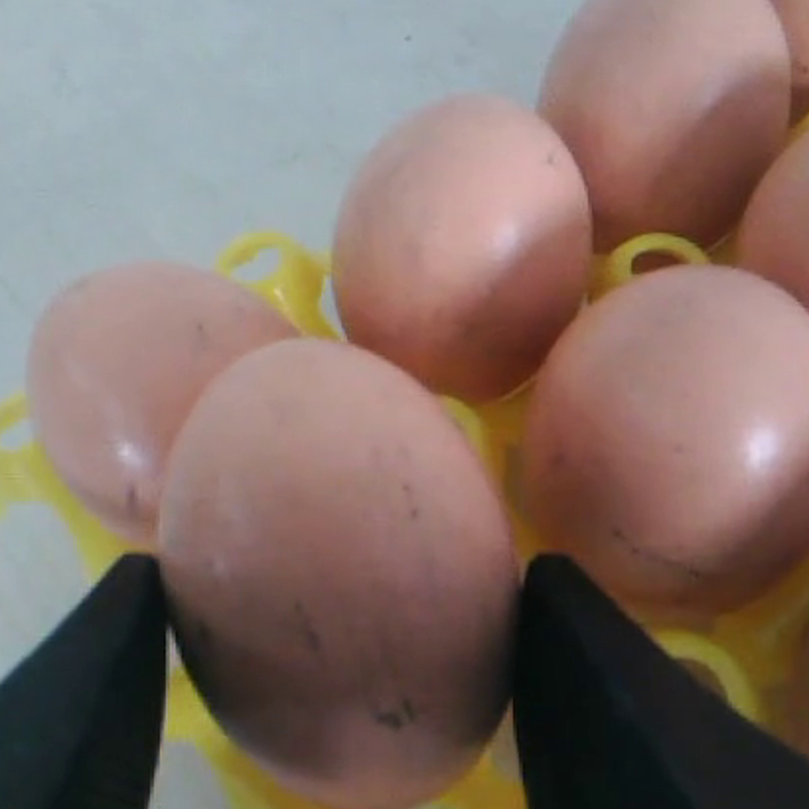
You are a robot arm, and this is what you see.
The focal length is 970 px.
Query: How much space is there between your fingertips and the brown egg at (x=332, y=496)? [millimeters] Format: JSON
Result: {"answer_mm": 28}
